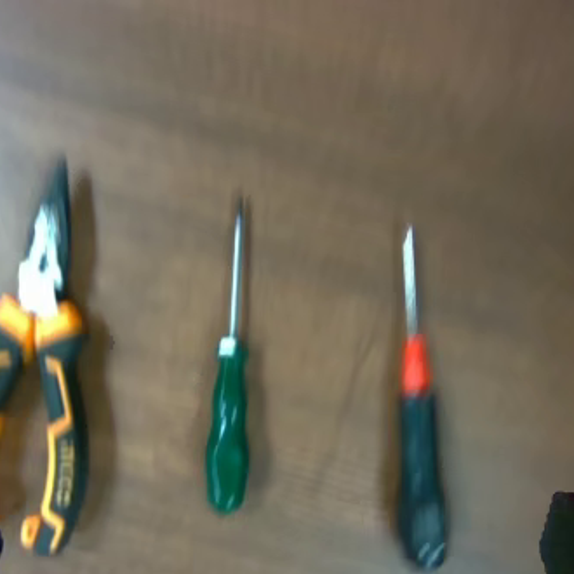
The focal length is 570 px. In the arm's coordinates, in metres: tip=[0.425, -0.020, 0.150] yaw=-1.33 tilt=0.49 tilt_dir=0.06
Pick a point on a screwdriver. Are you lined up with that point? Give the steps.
Screwdriver: pixel (421, 507)
Spot straight below the gripper: (239, 412)
Gap right in the picture ≈ 0.077 m
Gap up in the picture ≈ -0.038 m
Picture right, in the arm's axes = (cos(yaw), sin(yaw)) = (cos(-1.33), sin(-1.33)) = (0.238, -0.971)
Picture up, in the arm's axes = (-sin(yaw), cos(yaw)) = (0.971, 0.238)
Move = gap right × picture right + gap up × picture up = 0.077 × (0.238, -0.971) + (-0.038) × (0.971, 0.238) = (-0.019, -0.084) m
Target = tip + move = (0.425, -0.020) + (-0.019, -0.084) = (0.406, -0.104) m
Length of the move = √((-0.019)² + (-0.084)²) = 0.086 m
Lined up (within 0.02 m)? 0.086 ≥ 0.02, so no
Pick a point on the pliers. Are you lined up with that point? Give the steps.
Pliers: pixel (35, 324)
Spot straight below the gripper: (239, 412)
Gap right in the picture ≈ -0.084 m
Gap up in the picture ≈ 0.036 m
Picture right, in the arm's axes = (cos(yaw), sin(yaw)) = (cos(-1.33), sin(-1.33)) = (0.238, -0.971)
Picture up, in the arm's axes = (-sin(yaw), cos(yaw)) = (0.971, 0.238)
Move = gap right × picture right + gap up × picture up = -0.084 × (0.238, -0.971) + 0.036 × (0.971, 0.238) = (0.015, 0.090) m
Target = tip + move = (0.425, -0.020) + (0.015, 0.090) = (0.440, 0.070) m
Length of the move = √(0.015² + 0.090²) = 0.091 m
Lined up (within 0.02 m)? 0.091 ≥ 0.02, so no
